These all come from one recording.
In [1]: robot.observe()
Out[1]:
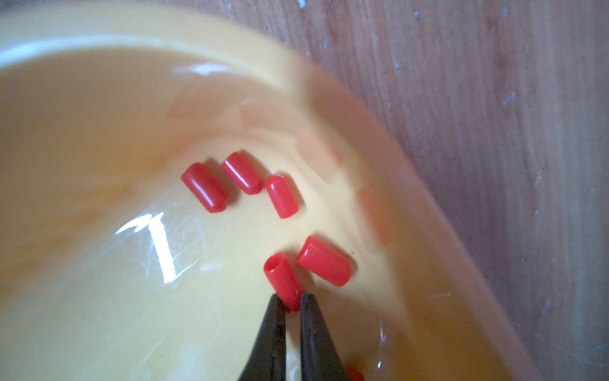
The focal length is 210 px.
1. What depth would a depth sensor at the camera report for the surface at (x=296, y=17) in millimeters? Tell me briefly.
Maybe 92 millimeters.
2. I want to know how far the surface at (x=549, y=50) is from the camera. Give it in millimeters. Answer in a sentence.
The surface at (x=549, y=50) sits about 104 millimeters away.
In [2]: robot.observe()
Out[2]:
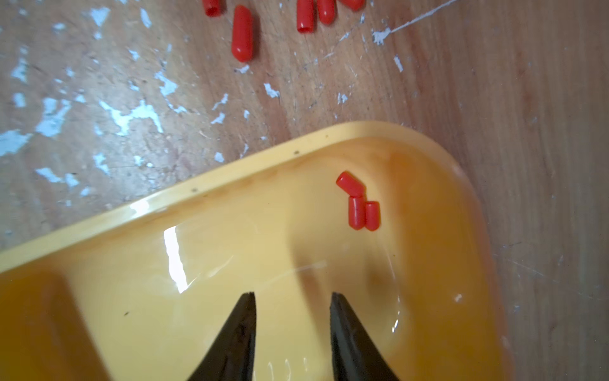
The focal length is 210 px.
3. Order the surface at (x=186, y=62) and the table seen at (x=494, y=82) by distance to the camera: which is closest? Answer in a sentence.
The surface at (x=186, y=62) sits closer.
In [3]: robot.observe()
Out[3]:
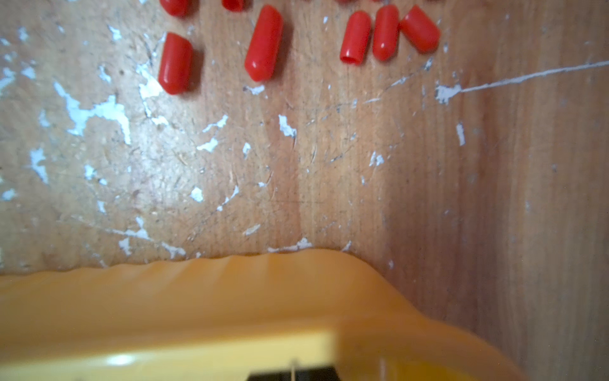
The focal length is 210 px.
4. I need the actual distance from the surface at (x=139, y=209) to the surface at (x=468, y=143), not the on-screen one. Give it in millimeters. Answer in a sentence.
That's roughly 159 millimeters.
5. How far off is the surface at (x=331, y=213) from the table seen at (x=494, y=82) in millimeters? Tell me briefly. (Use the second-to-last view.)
Around 143 millimeters.
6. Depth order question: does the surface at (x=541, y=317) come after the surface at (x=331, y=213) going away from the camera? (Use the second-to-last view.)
Yes.
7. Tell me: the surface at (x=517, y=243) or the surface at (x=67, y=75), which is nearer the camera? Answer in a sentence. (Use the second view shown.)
I'd say the surface at (x=67, y=75).
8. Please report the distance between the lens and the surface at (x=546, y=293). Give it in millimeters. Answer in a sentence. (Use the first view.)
It's 117 millimeters away.
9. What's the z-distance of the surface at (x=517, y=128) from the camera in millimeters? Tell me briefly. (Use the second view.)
Roughly 154 millimeters from the viewpoint.
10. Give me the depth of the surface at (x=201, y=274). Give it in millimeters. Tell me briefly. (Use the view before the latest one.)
Somewhere near 139 millimeters.
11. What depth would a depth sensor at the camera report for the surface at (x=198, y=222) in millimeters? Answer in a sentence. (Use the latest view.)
It's 99 millimeters away.
